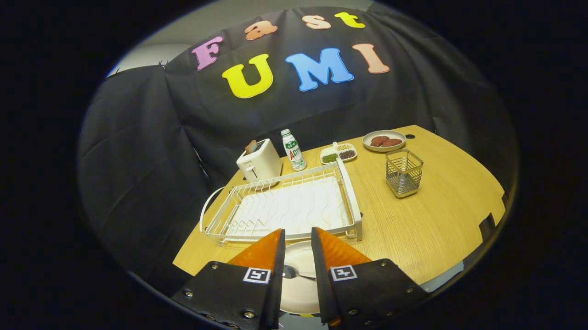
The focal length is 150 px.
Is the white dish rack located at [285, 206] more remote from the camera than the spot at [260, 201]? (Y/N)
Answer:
N
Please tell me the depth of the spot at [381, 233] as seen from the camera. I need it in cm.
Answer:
Roughly 23.7 cm.
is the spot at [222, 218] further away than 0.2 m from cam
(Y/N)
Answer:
Y
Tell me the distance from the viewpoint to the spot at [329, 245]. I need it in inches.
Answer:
It's 4.0 in away.
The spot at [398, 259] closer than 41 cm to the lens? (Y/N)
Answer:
Y
